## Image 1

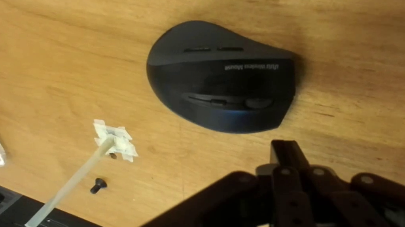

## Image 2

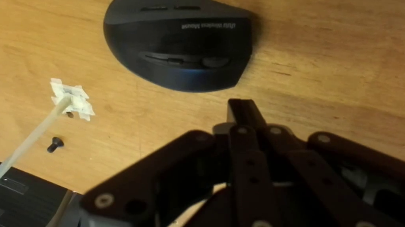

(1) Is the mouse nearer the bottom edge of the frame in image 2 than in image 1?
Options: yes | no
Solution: no
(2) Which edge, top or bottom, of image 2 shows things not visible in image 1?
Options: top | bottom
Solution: bottom
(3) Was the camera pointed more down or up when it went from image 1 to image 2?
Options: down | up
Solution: down
